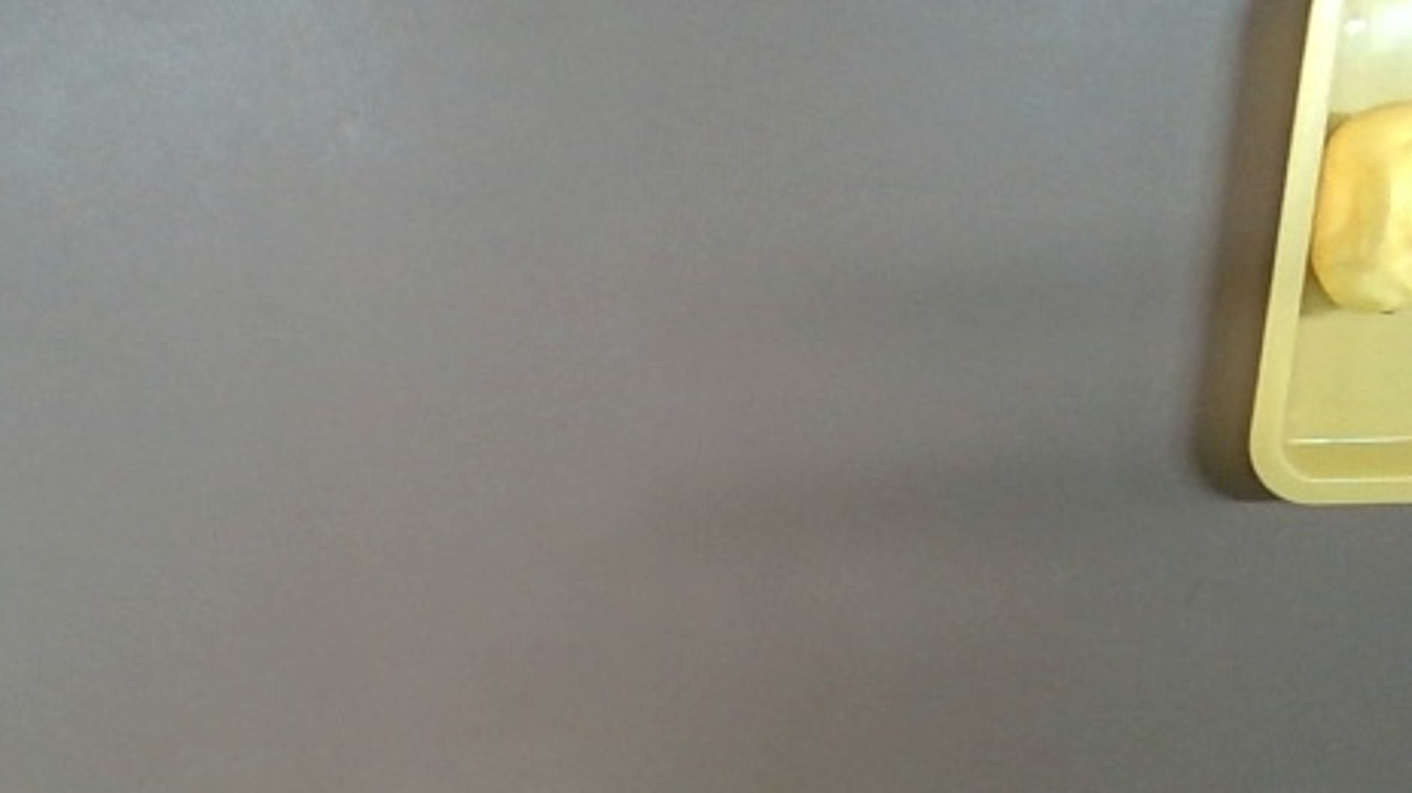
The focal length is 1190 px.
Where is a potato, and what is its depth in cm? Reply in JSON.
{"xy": [1401, 175], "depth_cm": 52.3}
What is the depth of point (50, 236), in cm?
58.9
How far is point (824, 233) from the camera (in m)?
0.574
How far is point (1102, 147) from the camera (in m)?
0.558
